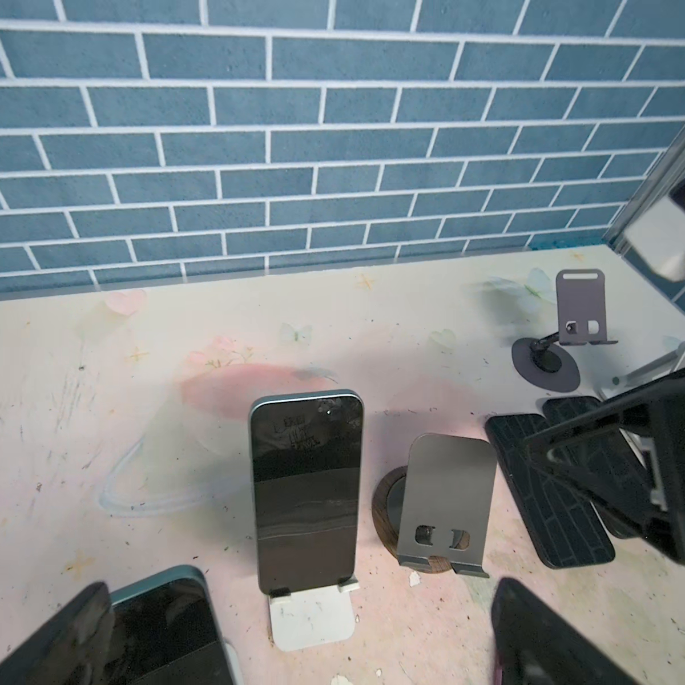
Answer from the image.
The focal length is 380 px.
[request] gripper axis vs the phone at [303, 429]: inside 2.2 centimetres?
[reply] no
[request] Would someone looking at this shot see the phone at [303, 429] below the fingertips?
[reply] No.
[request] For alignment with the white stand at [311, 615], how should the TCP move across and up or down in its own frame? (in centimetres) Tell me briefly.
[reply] Go 0.8 centimetres to the right and 21.0 centimetres down.
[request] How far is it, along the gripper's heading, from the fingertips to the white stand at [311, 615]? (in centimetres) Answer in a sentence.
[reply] Measured along the approach axis, the fingertips are short of the white stand at [311, 615] by 12.4 centimetres.
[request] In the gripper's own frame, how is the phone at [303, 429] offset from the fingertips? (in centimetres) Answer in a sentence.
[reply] It's 0.2 centimetres to the right, 4.8 centimetres down and 12.8 centimetres forward in the gripper's frame.
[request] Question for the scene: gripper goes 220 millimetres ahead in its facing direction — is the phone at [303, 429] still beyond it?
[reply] no
